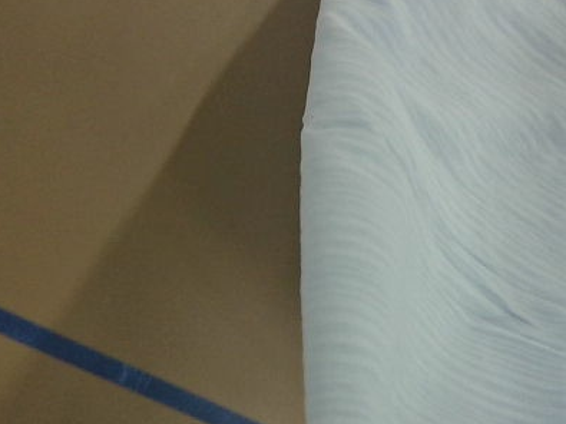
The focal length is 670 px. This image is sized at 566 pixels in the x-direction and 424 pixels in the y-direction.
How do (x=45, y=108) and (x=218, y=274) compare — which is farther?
(x=218, y=274)

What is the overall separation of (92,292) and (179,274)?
3.7 centimetres

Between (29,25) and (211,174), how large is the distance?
92 mm

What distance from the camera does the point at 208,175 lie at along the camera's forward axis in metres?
0.288

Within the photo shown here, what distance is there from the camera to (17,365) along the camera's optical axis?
0.273 meters

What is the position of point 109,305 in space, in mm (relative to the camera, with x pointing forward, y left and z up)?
(281, 73, -40)

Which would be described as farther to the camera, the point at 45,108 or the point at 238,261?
the point at 238,261

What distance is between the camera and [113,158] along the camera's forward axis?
10.96 inches

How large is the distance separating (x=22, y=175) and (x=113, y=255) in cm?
4.8

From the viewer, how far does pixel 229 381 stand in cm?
29.5

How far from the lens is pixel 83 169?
0.905ft

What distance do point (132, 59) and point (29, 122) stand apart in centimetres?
4.9

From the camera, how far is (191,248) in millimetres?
288

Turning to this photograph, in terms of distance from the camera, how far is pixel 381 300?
0.203m

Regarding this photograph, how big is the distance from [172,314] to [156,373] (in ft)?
0.088

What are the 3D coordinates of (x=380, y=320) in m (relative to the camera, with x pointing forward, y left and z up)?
(0.197, -0.029, -0.032)

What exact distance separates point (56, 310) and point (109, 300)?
22 mm

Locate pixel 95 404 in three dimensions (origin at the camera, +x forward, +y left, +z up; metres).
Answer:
(0.282, 0.080, -0.082)

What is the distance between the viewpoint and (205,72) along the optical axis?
286 mm

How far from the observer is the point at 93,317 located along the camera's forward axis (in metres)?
0.279
